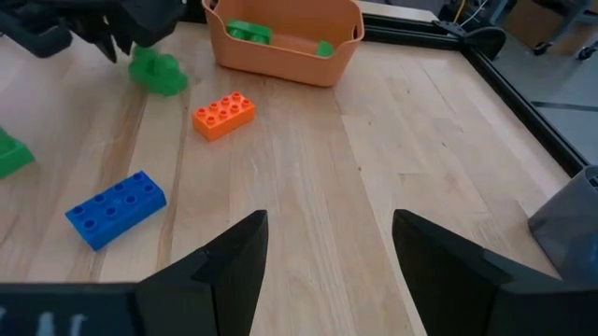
**Question:** What depth does the camera see pixel column 431, row 98 at?
**Answer:** 46.2 centimetres

**Question:** Does the gap between the lens and pixel column 515, row 71 exceed 100 centimetres? Answer yes or no.
**Answer:** Yes

**Question:** Distance between pixel column 535, row 54 and pixel column 21, row 194 please
**Answer:** 393.6 centimetres

**Question:** For pixel column 478, row 19 and pixel column 105, row 189, whose distance to the camera is larger?
**Answer:** Pixel column 478, row 19

**Question:** How far is pixel column 21, row 72 from where the picture was taken?
**Answer:** 34.2 centimetres

**Question:** So how far away from us is pixel column 21, row 194 in this picture?
**Answer:** 25.0 centimetres

**Question:** In this picture, how far from the camera is pixel column 535, row 54?
**Answer:** 299.6 centimetres

